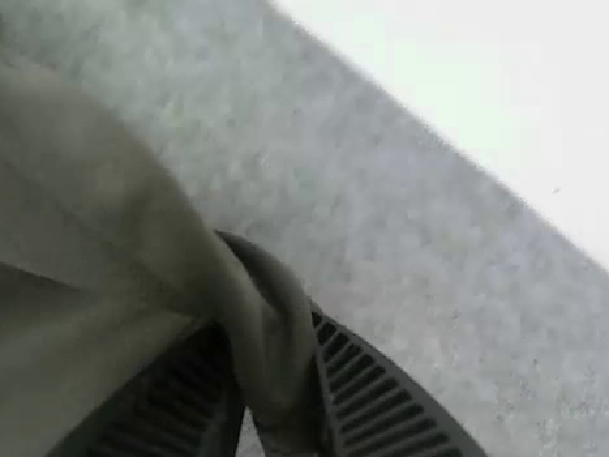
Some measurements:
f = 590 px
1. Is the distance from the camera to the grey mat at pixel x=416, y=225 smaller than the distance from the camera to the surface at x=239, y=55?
nope
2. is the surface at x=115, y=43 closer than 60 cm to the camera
yep
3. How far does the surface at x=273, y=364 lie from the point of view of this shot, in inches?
4.7 in
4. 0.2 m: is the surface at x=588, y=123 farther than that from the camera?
yep
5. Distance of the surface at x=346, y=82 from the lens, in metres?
0.319 m
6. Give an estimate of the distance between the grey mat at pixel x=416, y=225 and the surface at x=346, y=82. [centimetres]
8.7 cm
